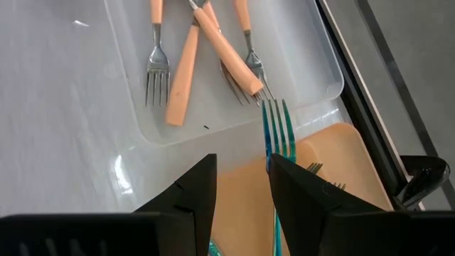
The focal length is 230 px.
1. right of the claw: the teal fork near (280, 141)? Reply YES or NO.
YES.
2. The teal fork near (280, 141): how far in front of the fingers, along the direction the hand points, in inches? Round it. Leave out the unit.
3
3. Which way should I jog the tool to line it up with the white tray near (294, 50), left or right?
right
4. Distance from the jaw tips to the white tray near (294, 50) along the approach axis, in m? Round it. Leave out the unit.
0.19
